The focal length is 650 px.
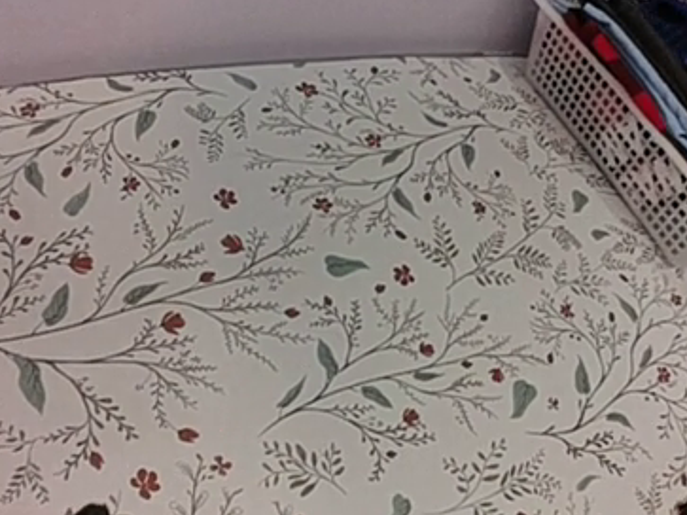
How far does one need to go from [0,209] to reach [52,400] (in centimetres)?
14.3

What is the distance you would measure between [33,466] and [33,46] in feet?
1.045

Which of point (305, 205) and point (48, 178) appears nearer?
point (48, 178)

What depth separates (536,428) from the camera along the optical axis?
0.434m

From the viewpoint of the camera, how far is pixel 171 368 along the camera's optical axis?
386mm

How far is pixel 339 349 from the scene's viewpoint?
42.7 centimetres

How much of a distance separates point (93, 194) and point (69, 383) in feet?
0.464

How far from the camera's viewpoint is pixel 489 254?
1.676 feet

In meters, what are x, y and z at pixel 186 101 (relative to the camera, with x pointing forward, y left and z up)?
(0.506, 0.129, 0.126)

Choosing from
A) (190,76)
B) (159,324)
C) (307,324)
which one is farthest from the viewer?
(190,76)

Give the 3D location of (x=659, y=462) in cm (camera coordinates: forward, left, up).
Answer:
(44.5, -24.3, -16.4)

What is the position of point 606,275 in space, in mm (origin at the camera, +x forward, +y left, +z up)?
(536, -231, -17)

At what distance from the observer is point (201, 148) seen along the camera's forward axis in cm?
48.4

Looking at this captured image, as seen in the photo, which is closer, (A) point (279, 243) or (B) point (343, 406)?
(B) point (343, 406)

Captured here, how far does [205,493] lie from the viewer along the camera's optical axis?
13.80 inches

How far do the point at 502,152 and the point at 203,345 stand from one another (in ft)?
1.104

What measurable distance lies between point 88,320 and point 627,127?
47.2 cm

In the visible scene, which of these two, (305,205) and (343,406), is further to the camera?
(305,205)

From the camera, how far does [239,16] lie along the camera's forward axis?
52.0 cm

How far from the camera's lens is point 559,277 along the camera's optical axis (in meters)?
0.520

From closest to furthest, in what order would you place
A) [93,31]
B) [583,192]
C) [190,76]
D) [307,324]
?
[307,324] < [93,31] < [190,76] < [583,192]

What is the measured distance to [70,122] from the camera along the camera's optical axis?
1.513 ft

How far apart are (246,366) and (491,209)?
10.09 inches
